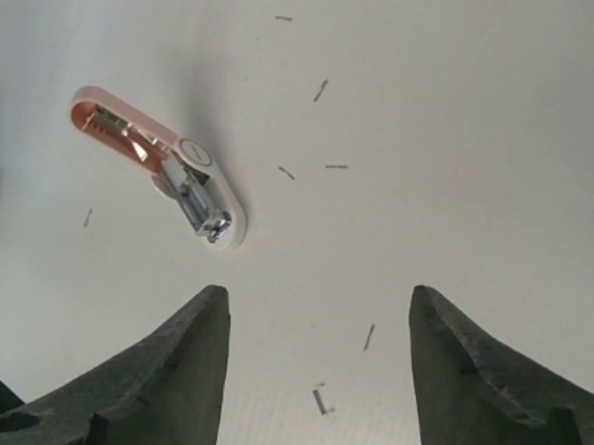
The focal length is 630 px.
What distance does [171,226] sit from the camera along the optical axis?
36.8cm

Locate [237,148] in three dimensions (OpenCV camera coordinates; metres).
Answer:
(-0.032, -0.040, 0.341)

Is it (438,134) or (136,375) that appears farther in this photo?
(438,134)

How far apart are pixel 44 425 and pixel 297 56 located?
10.81 inches

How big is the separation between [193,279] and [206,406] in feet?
0.777

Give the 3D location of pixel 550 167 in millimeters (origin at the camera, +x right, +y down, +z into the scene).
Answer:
(96, -21, 233)

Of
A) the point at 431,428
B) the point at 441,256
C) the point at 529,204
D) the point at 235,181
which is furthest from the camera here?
the point at 235,181

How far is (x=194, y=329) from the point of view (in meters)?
0.111

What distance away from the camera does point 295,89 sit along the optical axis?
0.320m

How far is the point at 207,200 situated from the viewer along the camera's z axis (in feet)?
1.083

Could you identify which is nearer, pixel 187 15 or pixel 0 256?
pixel 187 15

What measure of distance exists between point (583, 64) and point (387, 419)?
16.2 cm

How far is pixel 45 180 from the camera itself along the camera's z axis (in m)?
0.462

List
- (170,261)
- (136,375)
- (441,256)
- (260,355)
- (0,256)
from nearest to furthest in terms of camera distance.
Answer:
(136,375), (441,256), (260,355), (170,261), (0,256)

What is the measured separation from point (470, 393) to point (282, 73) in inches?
10.34

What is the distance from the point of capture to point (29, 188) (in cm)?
47.4

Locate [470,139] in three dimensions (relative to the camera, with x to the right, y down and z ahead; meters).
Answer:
(0.072, -0.034, 0.256)

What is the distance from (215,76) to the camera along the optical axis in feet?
1.182

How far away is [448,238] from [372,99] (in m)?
0.076

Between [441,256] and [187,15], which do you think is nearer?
[441,256]

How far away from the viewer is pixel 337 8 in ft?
1.017

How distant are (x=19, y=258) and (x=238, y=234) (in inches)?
8.92

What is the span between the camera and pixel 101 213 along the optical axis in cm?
41.3
